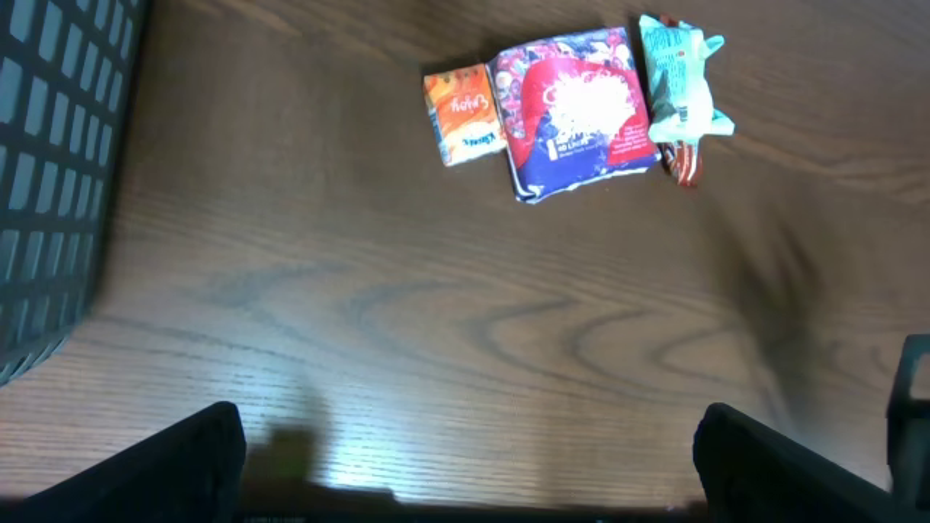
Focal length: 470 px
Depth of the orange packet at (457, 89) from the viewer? About 0.387 m.
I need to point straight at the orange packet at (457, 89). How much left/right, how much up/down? 0.010 m to the left / 0.030 m up.
